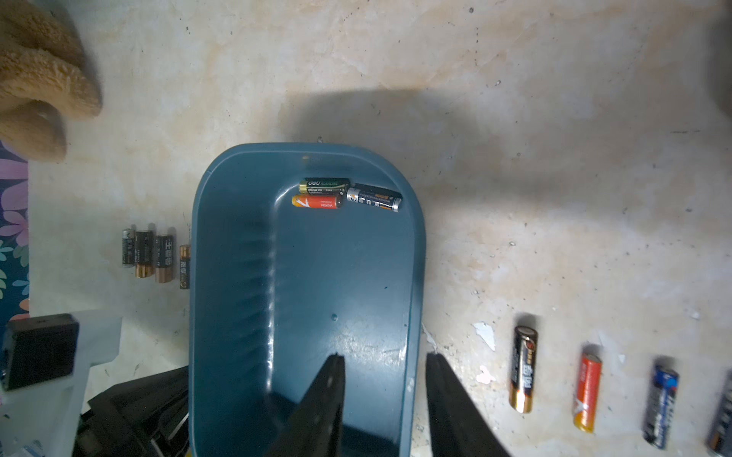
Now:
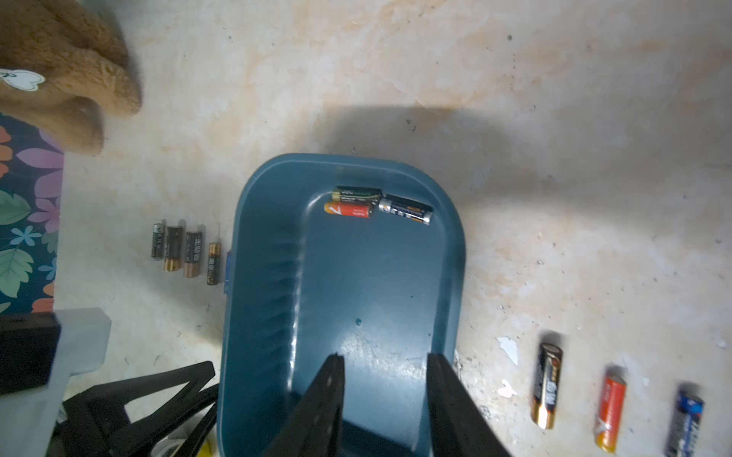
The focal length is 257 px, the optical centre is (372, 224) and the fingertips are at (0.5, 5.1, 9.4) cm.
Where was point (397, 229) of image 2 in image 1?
[367, 218]
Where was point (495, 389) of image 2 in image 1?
[474, 375]
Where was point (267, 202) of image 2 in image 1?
[229, 197]
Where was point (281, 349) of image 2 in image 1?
[258, 350]
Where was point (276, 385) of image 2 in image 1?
[255, 386]
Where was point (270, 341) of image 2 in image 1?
[245, 342]
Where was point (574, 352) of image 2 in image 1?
[549, 333]
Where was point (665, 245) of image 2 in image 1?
[636, 217]
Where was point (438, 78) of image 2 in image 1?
[401, 58]
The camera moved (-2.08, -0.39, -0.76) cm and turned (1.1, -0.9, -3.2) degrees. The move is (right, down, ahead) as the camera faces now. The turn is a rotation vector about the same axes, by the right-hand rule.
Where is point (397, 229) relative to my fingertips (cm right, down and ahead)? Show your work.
In image 1: (367, 218)
Lens distortion: small
Without the rotation = (367, 218) rotated by (-1.1, 0.9, 3.2) degrees = (371, 223)
Shift in x = 371 - 397 = -26 px
Pixels from centre = 371 - 372 = -1 px
Depth = (focal length × move right - pixels from centre × move ahead) / shift = (257 × (-2.08) - (-1) × (-0.76)) / (-26) = (-534.56 - 0.76) / (-26) = -535.32 / (-26) = 20.6 cm
Right of the camera = (x - centre x) × depth / focal length = (397 - 372) × 20.6 / 257 = 2.0 cm
Down from the camera = (y - centre y) × depth / focal length = (229 - 224) × 20.6 / 257 = 0.4 cm
From the fingertips = (right, down, depth) - fingertips = (2.0, 0.4, 20.6) - (0.5, 5.1, 9.4) = (1.5, -4.7, 11.2) cm
Between the fingers? no
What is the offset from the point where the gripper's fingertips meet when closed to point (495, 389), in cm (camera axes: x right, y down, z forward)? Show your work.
In image 1: (474, 375)
Lens distortion: small
Without the rotation = (474, 375) rotated by (-1.1, 0.9, 3.2) degrees = (471, 388)
Shift in x = 471 - 495 = -24 px
Pixels from centre = 471 - 372 = 99 px
Depth = (focal length × move right - pixels from centre × move ahead) / shift = (257 × (-2.08) - 99 × (-0.76)) / (-24) = (-534.56 - (-75.24)) / (-24) = -459.32 / (-24) = 19.1 cm
Right of the camera ≈ 9.2 cm
Down from the camera ≈ 11.4 cm
From the fingertips = (right, down, depth) - fingertips = (9.2, 11.4, 19.1) - (0.5, 5.1, 9.4) = (8.7, 6.3, 9.7) cm
Between the fingers? no
